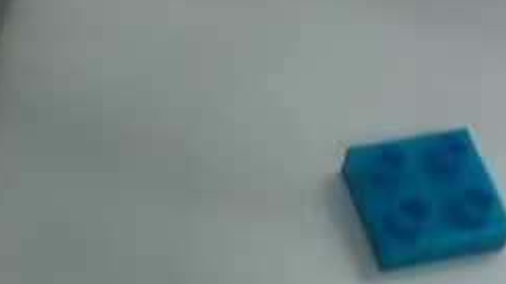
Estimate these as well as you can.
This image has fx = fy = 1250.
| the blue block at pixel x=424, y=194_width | 3.2 cm |
